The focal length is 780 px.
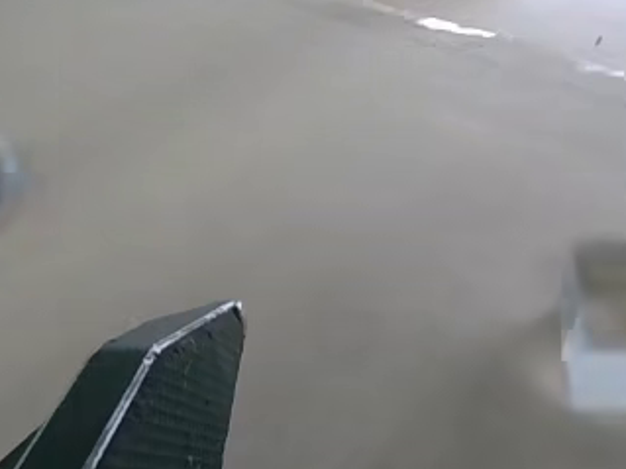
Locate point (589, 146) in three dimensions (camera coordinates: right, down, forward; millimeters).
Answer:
(74, -24, 202)

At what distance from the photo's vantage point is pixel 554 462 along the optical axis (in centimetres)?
12.3

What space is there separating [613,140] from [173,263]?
0.12 metres

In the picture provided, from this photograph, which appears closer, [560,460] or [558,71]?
[560,460]

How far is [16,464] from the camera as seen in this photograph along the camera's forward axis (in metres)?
0.07

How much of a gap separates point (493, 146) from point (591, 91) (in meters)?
0.05

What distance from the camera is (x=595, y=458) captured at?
12.3 centimetres

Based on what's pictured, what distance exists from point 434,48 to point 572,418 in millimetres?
155

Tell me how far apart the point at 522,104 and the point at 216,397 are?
159 millimetres

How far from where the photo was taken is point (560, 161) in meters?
0.20

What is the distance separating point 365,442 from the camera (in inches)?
4.96

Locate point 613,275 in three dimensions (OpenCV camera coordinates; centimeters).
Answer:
(5.8, 0.8, 14.6)

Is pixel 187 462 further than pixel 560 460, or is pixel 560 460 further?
pixel 560 460

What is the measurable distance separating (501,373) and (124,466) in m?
0.09

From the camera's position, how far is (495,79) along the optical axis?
23.6 cm

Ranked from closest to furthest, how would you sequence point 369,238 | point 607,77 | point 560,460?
point 560,460
point 369,238
point 607,77

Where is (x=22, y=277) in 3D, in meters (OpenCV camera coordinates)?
(-0.058, 0.009, 0.166)

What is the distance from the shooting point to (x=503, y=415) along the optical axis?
0.431 ft

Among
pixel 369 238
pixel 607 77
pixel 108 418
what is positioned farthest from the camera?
pixel 607 77

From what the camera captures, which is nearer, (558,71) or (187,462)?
(187,462)

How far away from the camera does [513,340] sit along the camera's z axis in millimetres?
146

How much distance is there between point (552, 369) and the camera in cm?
14.0

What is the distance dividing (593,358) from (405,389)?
0.109 feet
